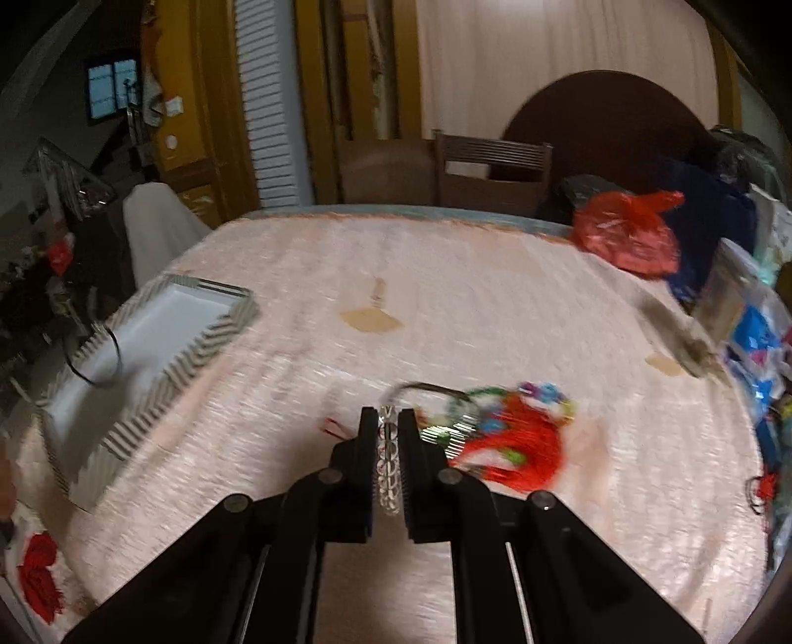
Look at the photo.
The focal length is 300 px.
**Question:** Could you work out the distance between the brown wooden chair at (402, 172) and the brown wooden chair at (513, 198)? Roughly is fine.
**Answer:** 38 cm

